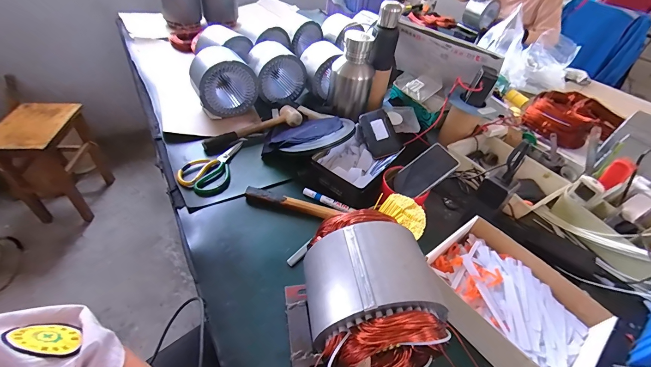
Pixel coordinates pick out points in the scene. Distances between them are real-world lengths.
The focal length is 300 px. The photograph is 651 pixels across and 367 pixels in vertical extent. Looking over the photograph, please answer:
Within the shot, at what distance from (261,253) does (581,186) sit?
0.694 meters

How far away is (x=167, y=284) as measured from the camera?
1.273m

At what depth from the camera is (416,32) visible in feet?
2.749

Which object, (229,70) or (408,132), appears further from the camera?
(408,132)

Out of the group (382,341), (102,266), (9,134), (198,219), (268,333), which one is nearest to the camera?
(382,341)

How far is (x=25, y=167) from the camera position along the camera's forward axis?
1.304m

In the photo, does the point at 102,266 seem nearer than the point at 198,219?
No

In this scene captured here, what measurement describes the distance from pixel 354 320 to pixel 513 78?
125.4 cm

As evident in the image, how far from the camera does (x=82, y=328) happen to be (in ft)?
0.957

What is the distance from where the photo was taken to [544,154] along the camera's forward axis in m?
0.816

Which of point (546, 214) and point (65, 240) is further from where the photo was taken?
point (65, 240)

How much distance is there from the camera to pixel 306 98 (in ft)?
3.371

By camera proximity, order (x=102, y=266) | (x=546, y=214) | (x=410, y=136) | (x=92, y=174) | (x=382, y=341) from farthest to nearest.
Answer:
(x=92, y=174) > (x=102, y=266) > (x=410, y=136) > (x=546, y=214) > (x=382, y=341)

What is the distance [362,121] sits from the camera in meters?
0.774

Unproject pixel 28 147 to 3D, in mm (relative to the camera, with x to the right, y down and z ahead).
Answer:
(-1105, -133, 1131)

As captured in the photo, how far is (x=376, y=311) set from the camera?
303 millimetres

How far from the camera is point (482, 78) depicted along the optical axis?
0.755 metres

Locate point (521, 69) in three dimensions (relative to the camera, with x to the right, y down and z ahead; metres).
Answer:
(0.770, -0.447, 1.193)

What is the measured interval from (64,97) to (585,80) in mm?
2652

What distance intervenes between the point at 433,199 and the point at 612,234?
13.66 inches

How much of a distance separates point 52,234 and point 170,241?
540mm

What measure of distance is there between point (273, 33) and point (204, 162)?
54.5 centimetres

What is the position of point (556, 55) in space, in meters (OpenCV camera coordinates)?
(1.006, -0.559, 1.324)
